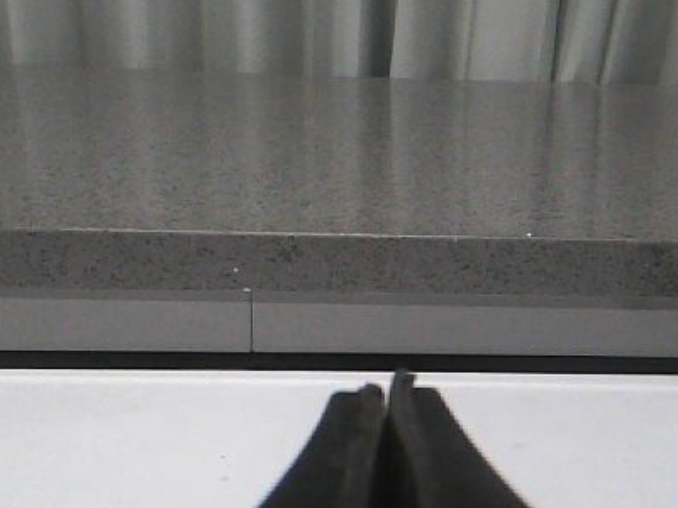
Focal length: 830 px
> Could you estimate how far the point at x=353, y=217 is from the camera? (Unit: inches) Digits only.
21.4
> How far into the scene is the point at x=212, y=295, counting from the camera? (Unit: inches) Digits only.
21.2
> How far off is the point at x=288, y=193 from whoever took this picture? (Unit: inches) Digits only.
23.4
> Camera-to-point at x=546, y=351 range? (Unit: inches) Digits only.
21.7
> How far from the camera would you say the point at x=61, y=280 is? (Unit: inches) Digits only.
20.8
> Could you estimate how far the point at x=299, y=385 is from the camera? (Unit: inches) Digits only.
21.0
